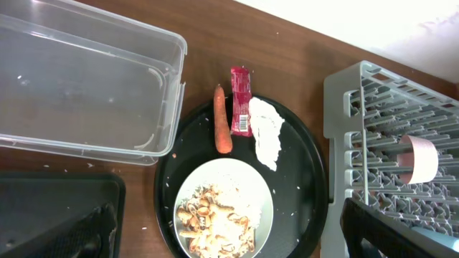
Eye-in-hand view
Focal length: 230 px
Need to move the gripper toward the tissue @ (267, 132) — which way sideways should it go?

right

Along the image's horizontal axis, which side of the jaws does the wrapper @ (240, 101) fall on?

right

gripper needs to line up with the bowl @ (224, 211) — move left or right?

left

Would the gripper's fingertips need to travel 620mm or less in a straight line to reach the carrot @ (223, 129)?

yes

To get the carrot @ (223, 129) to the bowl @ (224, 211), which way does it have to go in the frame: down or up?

down

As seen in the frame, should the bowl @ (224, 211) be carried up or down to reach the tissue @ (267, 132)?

up

